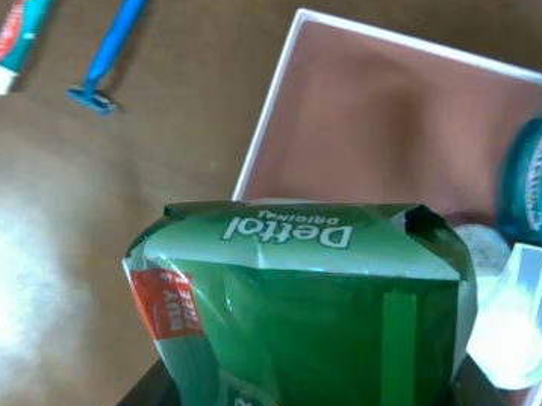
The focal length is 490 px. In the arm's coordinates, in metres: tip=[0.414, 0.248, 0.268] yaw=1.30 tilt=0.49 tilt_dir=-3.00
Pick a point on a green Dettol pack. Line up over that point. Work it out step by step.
Green Dettol pack: at (305, 297)
Where the gripper would land: (277, 368)
Error right in the picture ≈ 0.009 m
Error up in the picture ≈ 0.019 m
Picture right, in the arm's axes = (cos(yaw), sin(yaw)) = (cos(1.30), sin(1.30)) = (0.267, 0.964)
Picture up, in the arm's axes = (-sin(yaw), cos(yaw)) = (-0.964, 0.267)
Move = error right × picture right + error up × picture up = 0.009 × (0.267, 0.964) + 0.019 × (-0.964, 0.267) = (-0.016, 0.014) m
New position = tip + move = (0.414, 0.248) + (-0.016, 0.014) = (0.398, 0.262) m
Length of the move = √((-0.016)² + 0.014²) = 0.021 m
Lined up before moving (within 0.02 m)? 0.021 ≥ 0.02, so no
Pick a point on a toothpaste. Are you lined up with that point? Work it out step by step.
Toothpaste: at (29, 9)
Where the gripper would land: (277, 368)
Error right in the picture ≈ -0.269 m
Error up in the picture ≈ 0.188 m
Picture right, in the arm's axes = (cos(yaw), sin(yaw)) = (cos(1.30), sin(1.30)) = (0.267, 0.964)
Picture up, in the arm's axes = (-sin(yaw), cos(yaw)) = (-0.964, 0.267)
Move = error right × picture right + error up × picture up = -0.269 × (0.267, 0.964) + 0.188 × (-0.964, 0.267) = (-0.253, -0.209) m
New position = tip + move = (0.414, 0.248) + (-0.253, -0.209) = (0.161, 0.039) m
Length of the move = √((-0.253)² + (-0.209)²) = 0.328 m
Lined up (within 0.02 m)? 0.328 ≥ 0.02, so no
